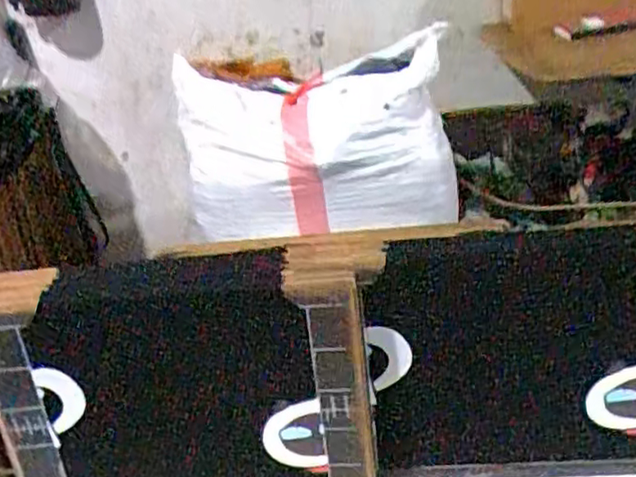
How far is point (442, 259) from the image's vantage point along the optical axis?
134.3cm

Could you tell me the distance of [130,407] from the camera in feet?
4.75

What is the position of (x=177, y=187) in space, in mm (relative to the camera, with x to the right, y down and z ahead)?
(-475, -173, 2175)

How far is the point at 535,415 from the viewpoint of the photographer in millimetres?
1469

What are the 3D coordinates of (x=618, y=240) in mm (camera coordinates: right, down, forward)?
(590, 4, 1260)

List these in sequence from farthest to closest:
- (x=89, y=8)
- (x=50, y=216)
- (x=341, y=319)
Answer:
(x=89, y=8) > (x=50, y=216) > (x=341, y=319)

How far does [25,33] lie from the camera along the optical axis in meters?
1.91

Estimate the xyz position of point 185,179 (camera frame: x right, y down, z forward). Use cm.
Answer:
(-43.9, -19.6, 211.9)

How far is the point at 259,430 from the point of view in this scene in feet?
4.71

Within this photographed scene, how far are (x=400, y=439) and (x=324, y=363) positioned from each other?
33.2 centimetres

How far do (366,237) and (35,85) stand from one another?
1134 millimetres

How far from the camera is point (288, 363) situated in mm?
1378

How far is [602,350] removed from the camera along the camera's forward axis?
4.513 feet

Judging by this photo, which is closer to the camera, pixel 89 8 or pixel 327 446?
pixel 327 446

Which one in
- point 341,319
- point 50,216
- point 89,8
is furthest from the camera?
point 89,8

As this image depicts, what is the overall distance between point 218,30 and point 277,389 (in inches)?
41.07

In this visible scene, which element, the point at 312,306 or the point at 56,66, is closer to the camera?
the point at 312,306

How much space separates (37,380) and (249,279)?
515 millimetres

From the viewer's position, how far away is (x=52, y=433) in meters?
1.44

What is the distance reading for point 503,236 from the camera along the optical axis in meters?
1.33

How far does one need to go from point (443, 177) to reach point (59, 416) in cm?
98.9

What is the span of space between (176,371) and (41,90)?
1018 millimetres

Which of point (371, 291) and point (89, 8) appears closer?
point (371, 291)
